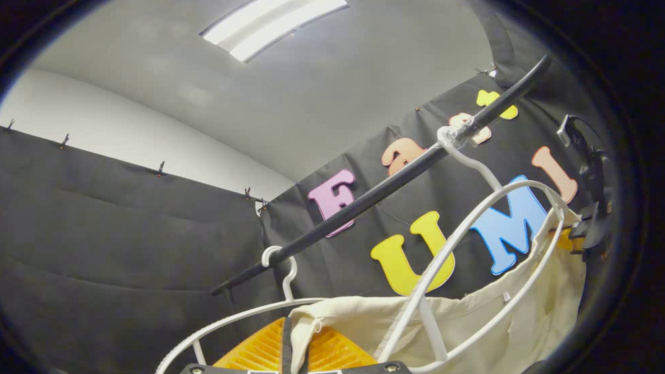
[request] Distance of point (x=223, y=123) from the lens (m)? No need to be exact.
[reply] It's 1.81 m away.
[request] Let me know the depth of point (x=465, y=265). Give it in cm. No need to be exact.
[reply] Maybe 62 cm.
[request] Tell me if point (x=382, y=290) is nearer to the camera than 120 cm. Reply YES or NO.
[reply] YES
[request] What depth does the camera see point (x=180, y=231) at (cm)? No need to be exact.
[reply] 76 cm, roughly.
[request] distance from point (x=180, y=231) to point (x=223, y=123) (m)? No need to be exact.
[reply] Looks like 1.45 m.
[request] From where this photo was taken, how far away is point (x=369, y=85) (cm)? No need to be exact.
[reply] Around 198 cm.
